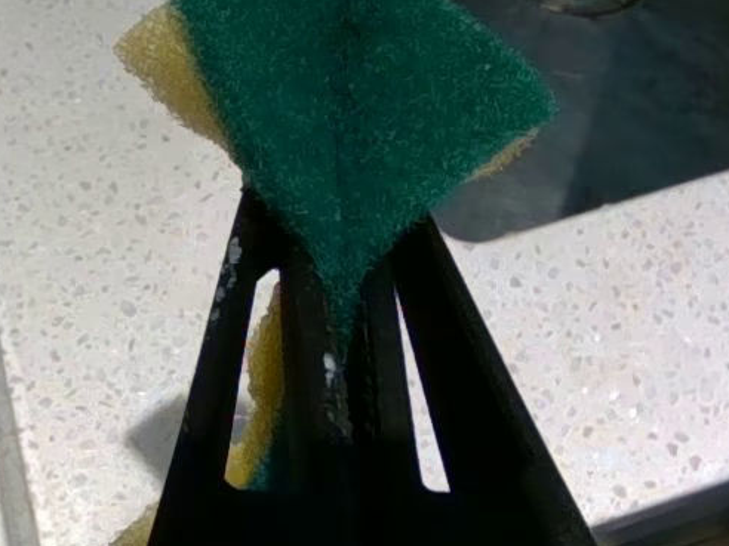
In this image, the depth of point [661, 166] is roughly 63 centimetres.
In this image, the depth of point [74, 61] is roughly 36 centimetres.
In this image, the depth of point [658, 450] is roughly 31 centimetres.
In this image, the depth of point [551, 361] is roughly 32 centimetres.
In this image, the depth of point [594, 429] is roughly 31 centimetres.
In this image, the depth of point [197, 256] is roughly 33 centimetres.
